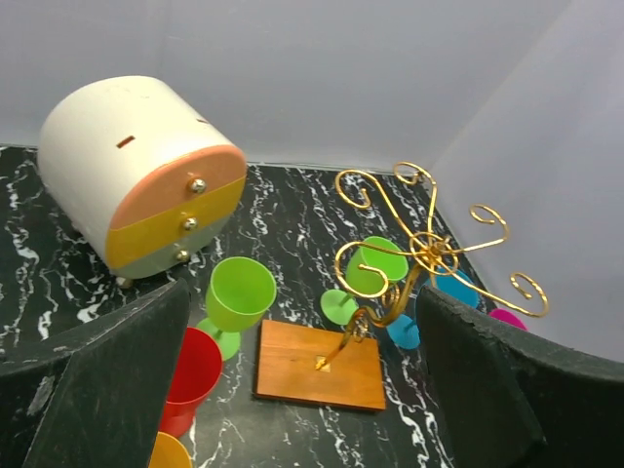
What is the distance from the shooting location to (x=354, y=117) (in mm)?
908

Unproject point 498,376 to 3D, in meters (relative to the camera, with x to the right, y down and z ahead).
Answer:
(0.042, 0.030, 0.082)

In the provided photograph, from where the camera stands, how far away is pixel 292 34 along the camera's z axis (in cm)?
70.5

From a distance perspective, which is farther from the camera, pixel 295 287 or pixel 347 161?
pixel 347 161

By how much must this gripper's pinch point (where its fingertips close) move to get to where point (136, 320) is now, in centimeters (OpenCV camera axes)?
(-4.4, 0.4, -4.7)

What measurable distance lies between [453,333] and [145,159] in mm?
413

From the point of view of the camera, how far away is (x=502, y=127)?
0.94 meters

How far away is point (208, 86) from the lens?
73.0cm

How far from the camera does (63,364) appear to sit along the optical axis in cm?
7.3

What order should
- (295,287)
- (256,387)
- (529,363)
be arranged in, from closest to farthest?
1. (529,363)
2. (256,387)
3. (295,287)

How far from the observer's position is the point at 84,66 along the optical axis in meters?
0.63

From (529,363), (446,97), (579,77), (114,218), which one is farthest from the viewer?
(446,97)

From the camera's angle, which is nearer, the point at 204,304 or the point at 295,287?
the point at 204,304

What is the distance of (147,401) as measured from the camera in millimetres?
110

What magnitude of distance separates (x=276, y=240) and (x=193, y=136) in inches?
12.84

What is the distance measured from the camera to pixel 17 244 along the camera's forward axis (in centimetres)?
56.3

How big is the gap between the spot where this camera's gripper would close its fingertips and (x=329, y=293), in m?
0.58

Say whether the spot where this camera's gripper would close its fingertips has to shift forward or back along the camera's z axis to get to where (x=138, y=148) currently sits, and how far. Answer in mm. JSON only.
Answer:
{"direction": "forward", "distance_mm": 290}

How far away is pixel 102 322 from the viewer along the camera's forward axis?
0.10m

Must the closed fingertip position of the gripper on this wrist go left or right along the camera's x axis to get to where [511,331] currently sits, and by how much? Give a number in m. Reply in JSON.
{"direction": "right", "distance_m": 0.051}

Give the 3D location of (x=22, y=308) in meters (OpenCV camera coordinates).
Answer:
(-0.384, 0.098, 0.513)

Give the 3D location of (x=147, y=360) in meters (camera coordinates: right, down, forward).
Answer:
(-0.046, 0.036, 0.110)

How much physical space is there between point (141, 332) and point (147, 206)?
0.38m

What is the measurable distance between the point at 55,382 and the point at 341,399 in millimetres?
570

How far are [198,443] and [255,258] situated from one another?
0.32 metres

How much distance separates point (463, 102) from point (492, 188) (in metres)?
0.23

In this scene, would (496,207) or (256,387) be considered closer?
(256,387)
